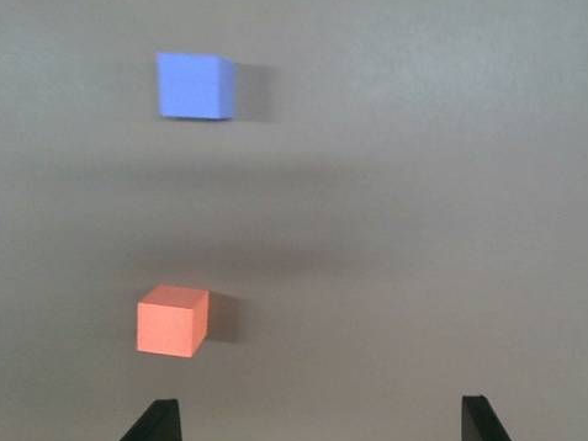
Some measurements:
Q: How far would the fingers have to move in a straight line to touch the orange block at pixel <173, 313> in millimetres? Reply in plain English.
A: The orange block at pixel <173, 313> lies roughly 414 mm from the fingertips.
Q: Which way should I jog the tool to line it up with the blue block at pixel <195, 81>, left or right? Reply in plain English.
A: Relative to the gripper, the blue block at pixel <195, 81> is on the left.
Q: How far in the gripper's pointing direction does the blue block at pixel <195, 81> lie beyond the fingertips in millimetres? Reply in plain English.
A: For the fingertips to be even with the blue block at pixel <195, 81>, the arm must advance 325 mm.
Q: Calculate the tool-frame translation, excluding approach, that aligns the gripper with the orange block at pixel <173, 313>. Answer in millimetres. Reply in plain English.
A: The alignment correction needed for the orange block at pixel <173, 313> in the tool frame is 187 mm left and 73 mm down.
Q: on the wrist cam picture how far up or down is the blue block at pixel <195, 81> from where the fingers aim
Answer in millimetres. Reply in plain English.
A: In the wrist view, the vertical jog that puts the tool tip in line with the blue block at pixel <195, 81> is 171 mm up.
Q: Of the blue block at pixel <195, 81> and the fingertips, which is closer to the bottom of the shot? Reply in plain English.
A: The fingertips are nearer the bottom of the shot than the blue block at pixel <195, 81>.
